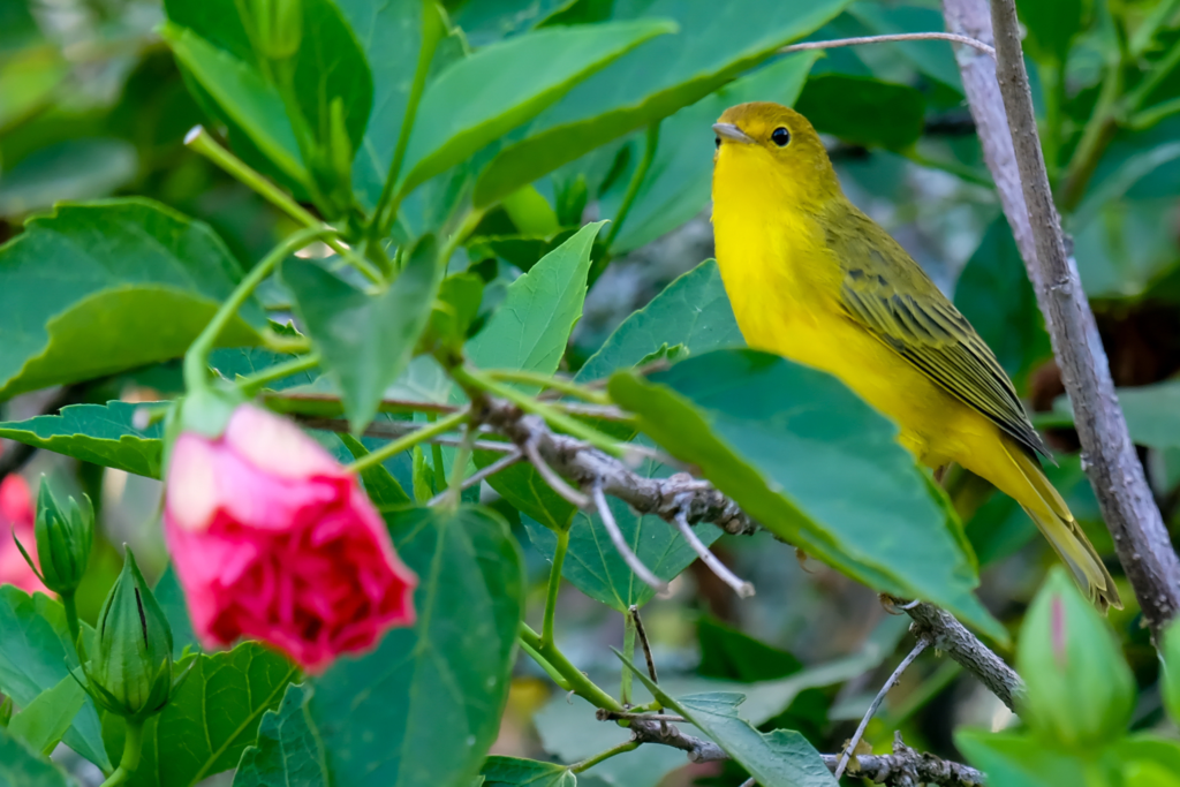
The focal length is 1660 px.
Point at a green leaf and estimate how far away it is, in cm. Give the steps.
Pixel: (808, 471)
Endpoints: (621, 372), (1003, 630)
Apparent size = √((1003 − 621)² + (630 − 372)²) = 461 px
Physical size ≈ 7.9 cm
Depth = focal length × physical size ÷ apparent size = 1660 × 7.9 ÷ 461 = 28.4 cm
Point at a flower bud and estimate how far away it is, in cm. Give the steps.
Pixel: (1073, 671)
Endpoints: (1049, 576), (1091, 746)
Apparent size = √((1091 − 1049)² + (746 − 576)²) = 175 px
Physical size ≈ 2.8 cm
Depth = focal length × physical size ÷ apparent size = 1660 × 2.8 ÷ 175 = 26.6 cm
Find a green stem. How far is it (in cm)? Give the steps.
Pixel: (407, 127)
Endpoints: (377, 240), (436, 13)
Apparent size = √((436 − 377)² + (240 − 13)²) = 235 px
Physical size ≈ 4.3 cm
Depth = focal length × physical size ÷ apparent size = 1660 × 4.3 ÷ 235 = 30.4 cm
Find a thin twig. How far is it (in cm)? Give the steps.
Pixel: (892, 38)
Endpoints: (779, 50), (991, 47)
Apparent size = √((991 − 779)² + (50 − 47)²) = 212 px
Physical size ≈ 5.1 cm
Depth = focal length × physical size ÷ apparent size = 1660 × 5.1 ÷ 212 = 39.9 cm
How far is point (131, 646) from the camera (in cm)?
36.0
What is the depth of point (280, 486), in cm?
27.1
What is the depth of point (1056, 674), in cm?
26.8
